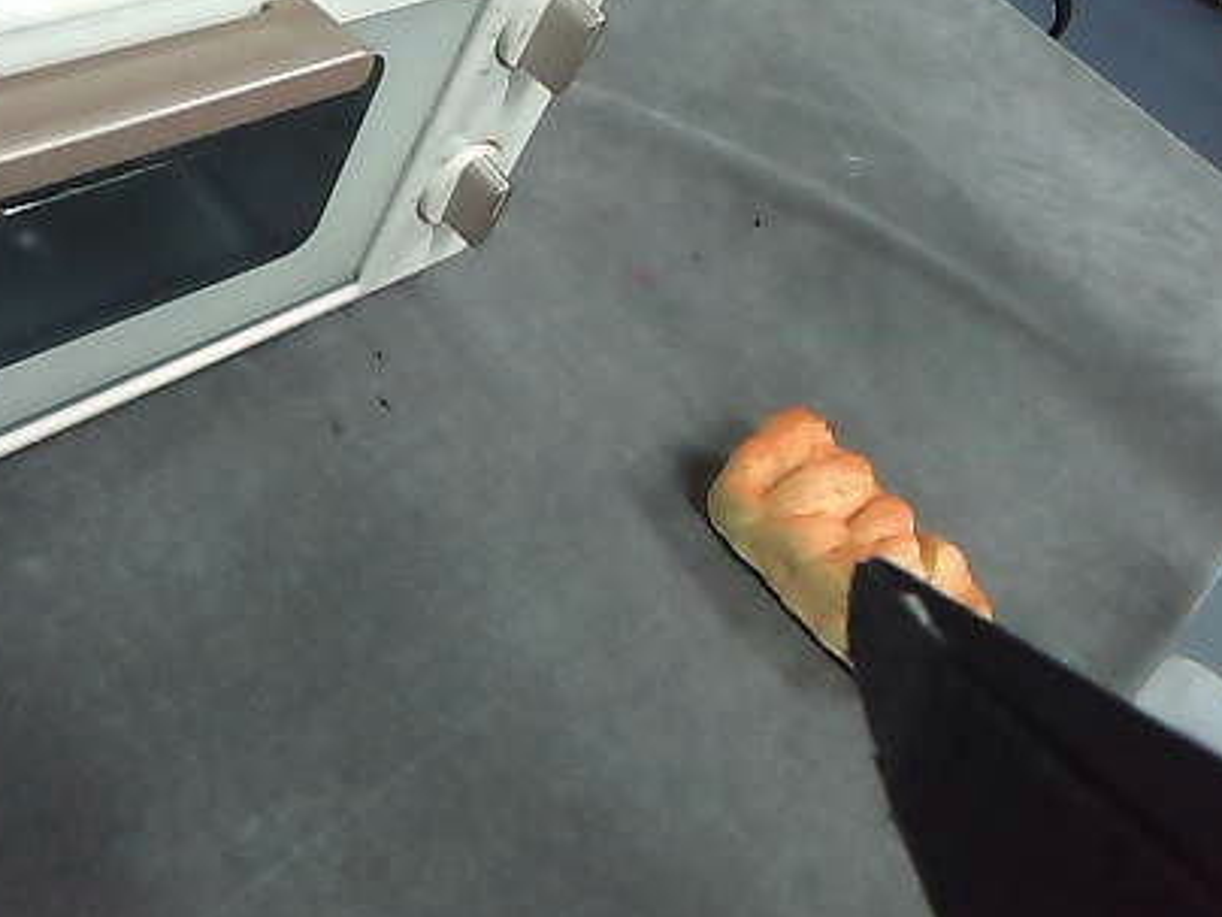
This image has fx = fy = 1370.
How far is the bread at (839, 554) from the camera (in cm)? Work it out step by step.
True span ≈ 5.8 cm
Edges: (787, 607), (898, 496)
Span in pixels = √((898 - 787)² + (607 - 496)²) = 157 px
Depth = focal length × true span / span in pixels = 1370 × 5.8 / 157 = 50.6 cm
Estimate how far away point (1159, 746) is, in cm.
8.6
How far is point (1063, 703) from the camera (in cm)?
9.1
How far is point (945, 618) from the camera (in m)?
0.10
